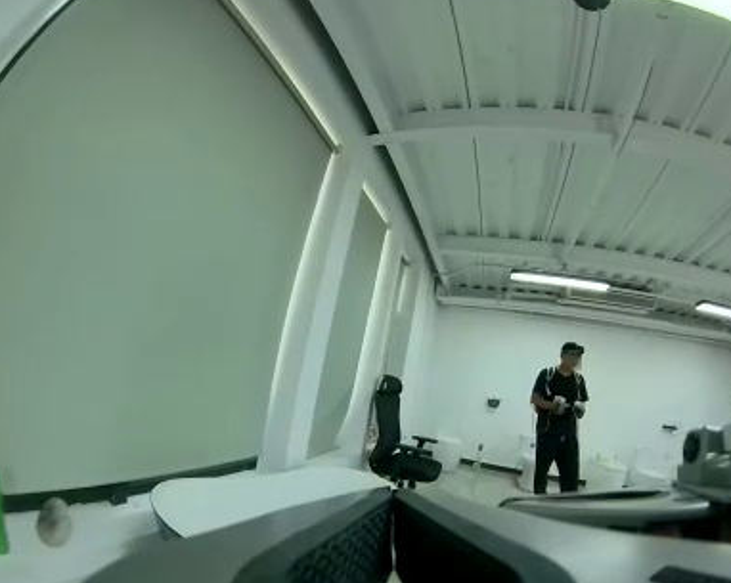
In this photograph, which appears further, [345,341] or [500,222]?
[500,222]

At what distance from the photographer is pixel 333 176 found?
1.930 metres

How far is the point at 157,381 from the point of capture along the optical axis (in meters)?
0.950

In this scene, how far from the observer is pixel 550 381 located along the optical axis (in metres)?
2.488

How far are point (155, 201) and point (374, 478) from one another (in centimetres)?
180.4

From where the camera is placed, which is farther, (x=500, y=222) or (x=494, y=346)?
(x=494, y=346)

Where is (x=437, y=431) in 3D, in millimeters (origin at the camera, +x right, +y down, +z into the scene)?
(1129, 2193, 4104)

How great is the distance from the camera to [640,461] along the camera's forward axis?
2596 mm

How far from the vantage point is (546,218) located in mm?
2646

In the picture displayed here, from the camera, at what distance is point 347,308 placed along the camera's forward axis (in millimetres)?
2262

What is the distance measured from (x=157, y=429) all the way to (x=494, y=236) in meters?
3.476

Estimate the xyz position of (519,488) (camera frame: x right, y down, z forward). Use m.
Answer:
(2.004, 2.506, 2.874)

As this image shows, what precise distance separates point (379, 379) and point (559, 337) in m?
3.220

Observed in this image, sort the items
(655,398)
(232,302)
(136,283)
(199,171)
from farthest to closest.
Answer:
(655,398)
(232,302)
(199,171)
(136,283)

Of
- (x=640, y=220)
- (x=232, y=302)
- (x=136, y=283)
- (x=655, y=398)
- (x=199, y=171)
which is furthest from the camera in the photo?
(x=655, y=398)

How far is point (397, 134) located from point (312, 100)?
2.026ft

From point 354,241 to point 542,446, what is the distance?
104.01 inches

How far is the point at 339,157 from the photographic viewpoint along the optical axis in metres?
1.971

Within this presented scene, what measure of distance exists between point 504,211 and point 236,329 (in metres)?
2.654

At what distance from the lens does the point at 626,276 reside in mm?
3009

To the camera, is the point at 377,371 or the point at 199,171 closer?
the point at 199,171

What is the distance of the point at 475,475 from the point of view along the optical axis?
333.3 cm

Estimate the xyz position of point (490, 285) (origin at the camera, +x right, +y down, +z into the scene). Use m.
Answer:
(2.002, -0.135, 4.422)
